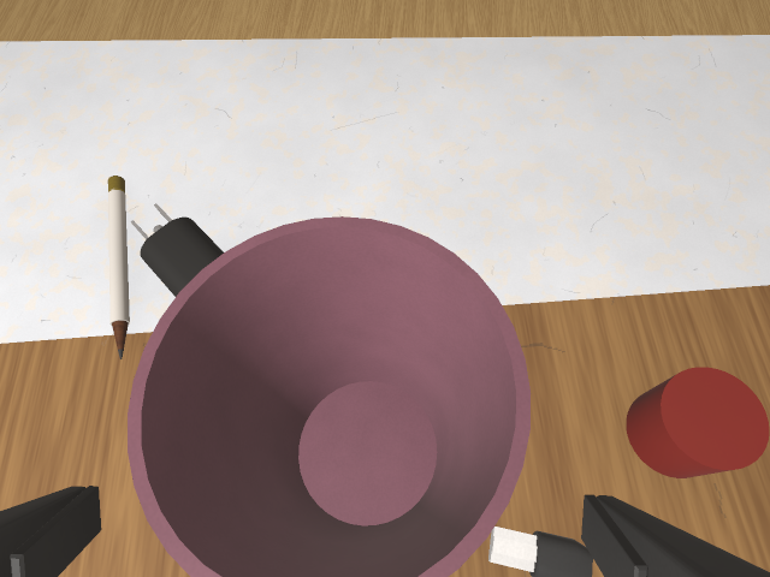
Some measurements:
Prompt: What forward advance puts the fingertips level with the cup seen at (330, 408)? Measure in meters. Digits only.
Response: 0.096

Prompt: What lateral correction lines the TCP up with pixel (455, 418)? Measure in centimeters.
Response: 3.2 to the right

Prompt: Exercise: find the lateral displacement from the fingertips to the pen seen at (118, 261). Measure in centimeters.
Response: 11.7 to the left

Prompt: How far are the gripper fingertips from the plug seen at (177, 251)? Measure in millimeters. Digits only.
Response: 146

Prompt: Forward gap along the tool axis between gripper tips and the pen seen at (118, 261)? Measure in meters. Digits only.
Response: 0.134

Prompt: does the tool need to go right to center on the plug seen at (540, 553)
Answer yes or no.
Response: yes

